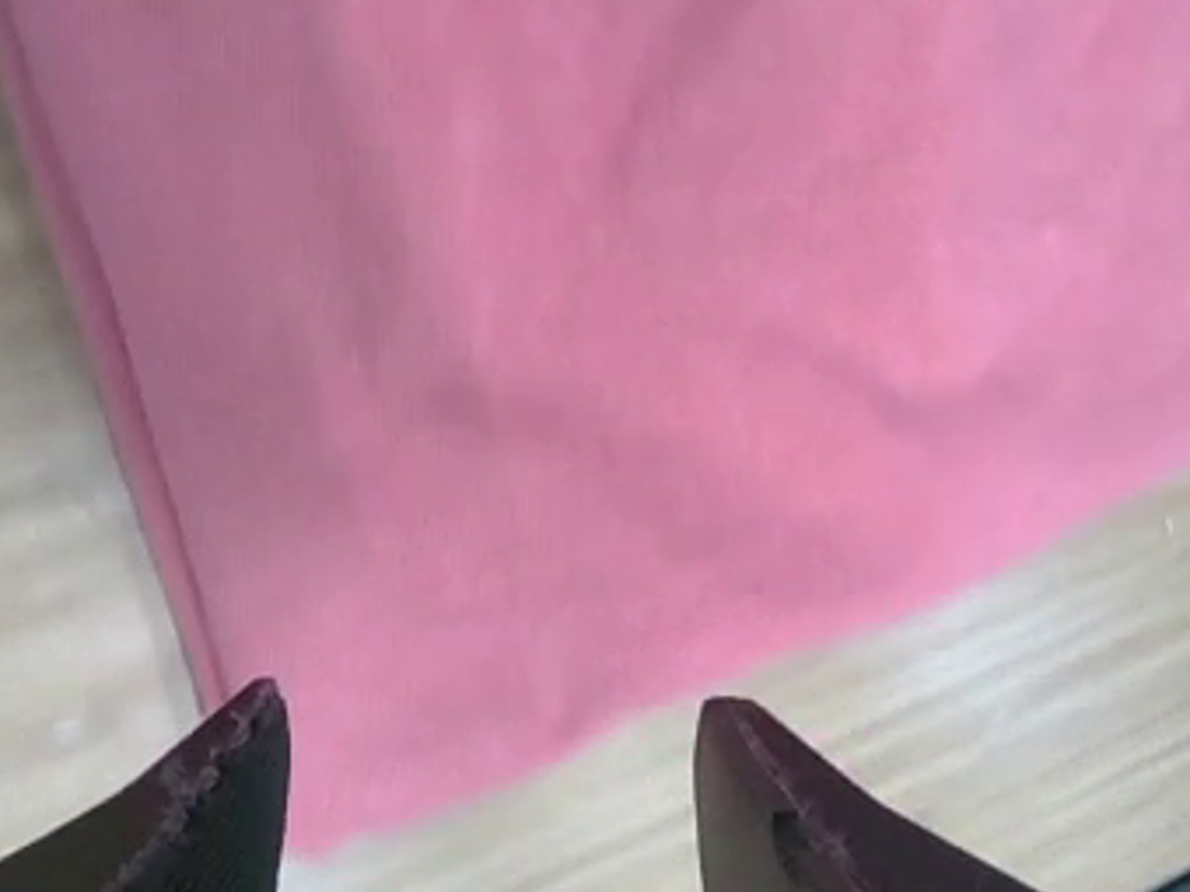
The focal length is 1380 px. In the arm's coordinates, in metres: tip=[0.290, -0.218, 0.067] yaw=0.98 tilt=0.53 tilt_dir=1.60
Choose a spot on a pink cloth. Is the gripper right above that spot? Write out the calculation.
Pink cloth: pixel (673, 173)
Where the gripper would land: (327, 471)
Offset right in the picture ≈ 0.053 m
Offset up in the picture ≈ 0.036 m
Picture right, in the arm's axes = (cos(yaw), sin(yaw)) = (cos(0.98), sin(0.98)) = (0.557, 0.830)
Picture up, in the arm's axes = (-sin(yaw), cos(yaw)) = (-0.830, 0.557)
Move = offset right × picture right + offset up × picture up = 0.053 × (0.557, 0.830) + 0.036 × (-0.830, 0.557) = (0.000, 0.064) m
Goal = tip + move = (0.290, -0.218) + (0.000, 0.064) = (0.290, -0.154) m
Length of the move = √(0.000² + 0.064²) = 0.064 m
Lined up (within 0.02 m)? 0.064 ≥ 0.02, so no
